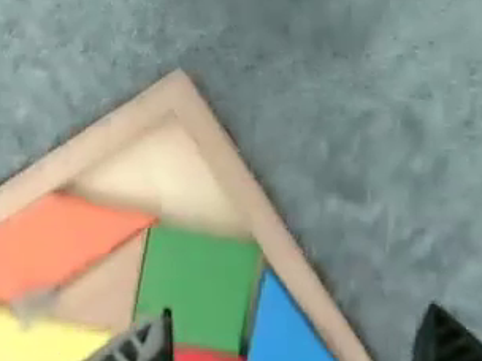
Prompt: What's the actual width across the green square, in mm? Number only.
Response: 35

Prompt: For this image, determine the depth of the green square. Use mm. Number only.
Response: 224

